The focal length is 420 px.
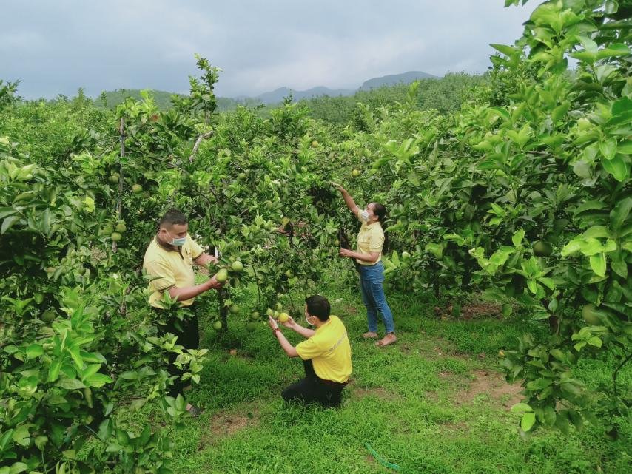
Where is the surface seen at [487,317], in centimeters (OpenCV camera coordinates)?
(255, 120, 630)

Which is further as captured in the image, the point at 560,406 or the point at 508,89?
the point at 508,89

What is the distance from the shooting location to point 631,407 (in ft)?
9.29

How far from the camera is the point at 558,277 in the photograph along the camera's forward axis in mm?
1743

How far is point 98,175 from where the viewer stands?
342 centimetres

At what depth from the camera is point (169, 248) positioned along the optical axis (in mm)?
3588

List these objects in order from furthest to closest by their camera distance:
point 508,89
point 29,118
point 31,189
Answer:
1. point 29,118
2. point 508,89
3. point 31,189

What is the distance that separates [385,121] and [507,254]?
541 cm

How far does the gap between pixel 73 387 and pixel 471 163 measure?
2.08 metres

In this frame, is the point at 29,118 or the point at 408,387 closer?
the point at 408,387

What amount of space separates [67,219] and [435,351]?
15.3ft

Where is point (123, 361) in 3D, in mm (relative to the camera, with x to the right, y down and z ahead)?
(-913, 591, 2014)

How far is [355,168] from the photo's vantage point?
543cm

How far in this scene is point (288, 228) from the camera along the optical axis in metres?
4.62

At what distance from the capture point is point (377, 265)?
525 centimetres

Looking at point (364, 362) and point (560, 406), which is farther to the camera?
point (364, 362)

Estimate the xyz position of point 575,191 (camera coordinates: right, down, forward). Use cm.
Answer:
(114, -20, 187)

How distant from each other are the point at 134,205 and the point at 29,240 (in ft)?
7.66

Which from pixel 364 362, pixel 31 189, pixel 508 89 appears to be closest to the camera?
pixel 31 189

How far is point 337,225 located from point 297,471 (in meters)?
2.42

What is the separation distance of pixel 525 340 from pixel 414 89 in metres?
4.66

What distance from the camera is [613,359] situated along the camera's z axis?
4.84 m

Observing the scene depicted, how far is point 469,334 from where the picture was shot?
5.70 m
